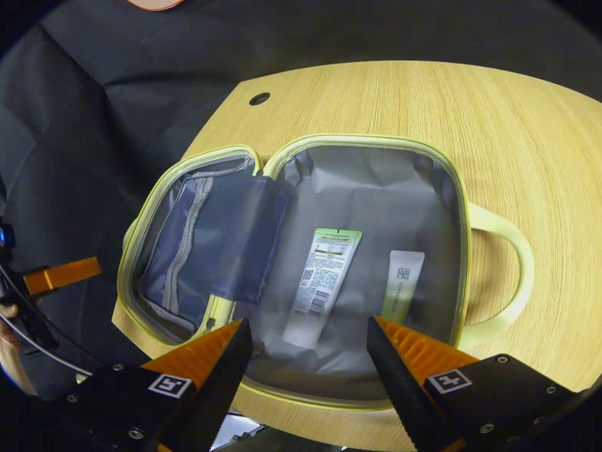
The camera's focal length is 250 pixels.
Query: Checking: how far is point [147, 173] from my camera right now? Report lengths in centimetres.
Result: approx. 81.3 centimetres
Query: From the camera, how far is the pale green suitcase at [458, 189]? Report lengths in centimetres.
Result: approx. 19.5 centimetres
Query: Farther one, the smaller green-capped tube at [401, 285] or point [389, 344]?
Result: the smaller green-capped tube at [401, 285]
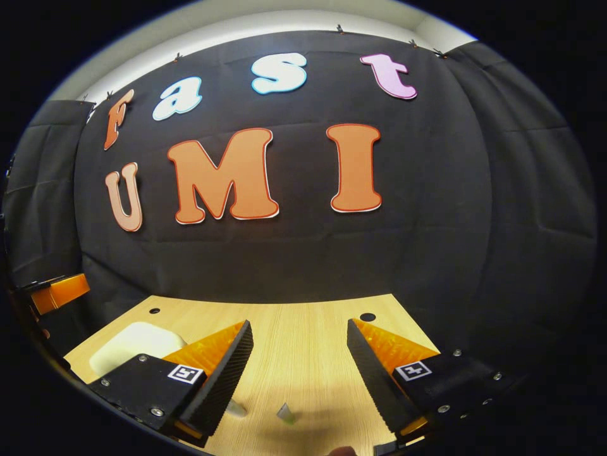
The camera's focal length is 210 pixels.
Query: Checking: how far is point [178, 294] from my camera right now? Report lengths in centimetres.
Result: approx. 75.5 centimetres
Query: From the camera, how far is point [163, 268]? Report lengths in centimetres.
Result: approx. 71.1 centimetres
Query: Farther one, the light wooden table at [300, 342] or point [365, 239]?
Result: point [365, 239]
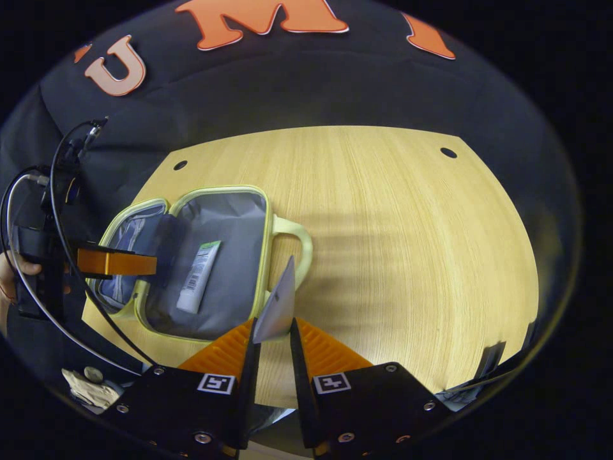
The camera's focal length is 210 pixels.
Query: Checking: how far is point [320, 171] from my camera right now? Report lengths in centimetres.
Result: approx. 48.1 centimetres
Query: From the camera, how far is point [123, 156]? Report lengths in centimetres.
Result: approx. 55.3 centimetres
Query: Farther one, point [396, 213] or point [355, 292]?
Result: point [396, 213]
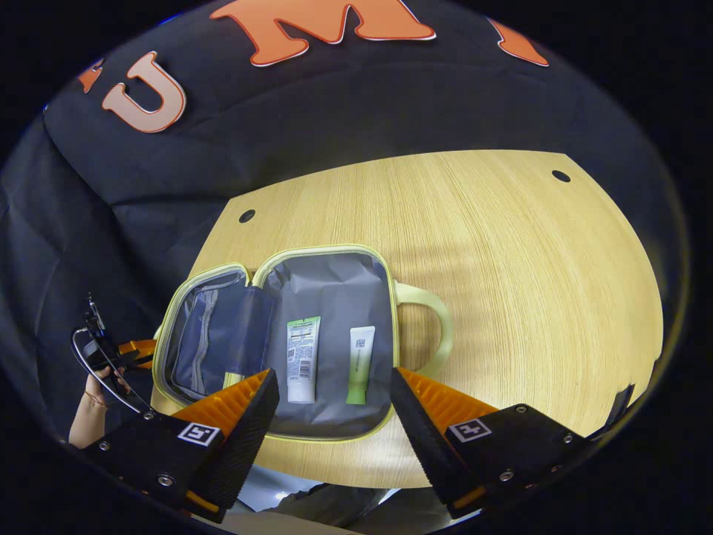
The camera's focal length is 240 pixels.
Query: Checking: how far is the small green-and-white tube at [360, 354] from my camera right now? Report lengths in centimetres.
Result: approx. 30.7 centimetres
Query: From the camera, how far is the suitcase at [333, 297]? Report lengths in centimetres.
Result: approx. 39.0 centimetres
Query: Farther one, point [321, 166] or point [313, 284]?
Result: point [321, 166]
